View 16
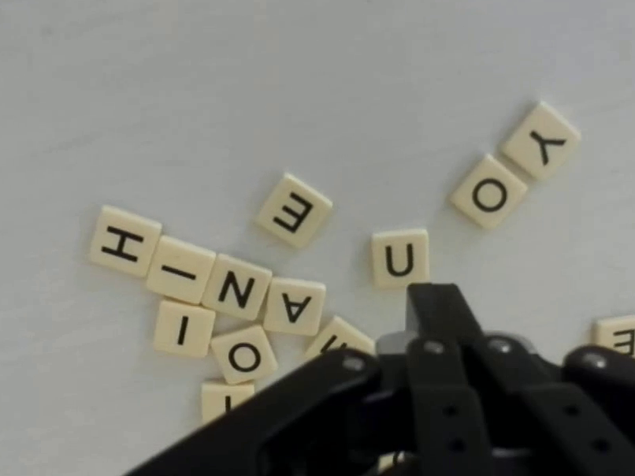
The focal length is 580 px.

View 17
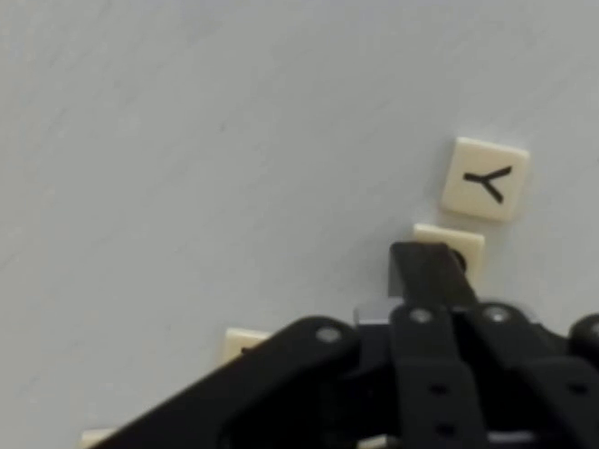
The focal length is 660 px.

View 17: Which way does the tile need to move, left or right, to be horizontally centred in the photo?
left

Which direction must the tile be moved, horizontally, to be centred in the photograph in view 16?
right

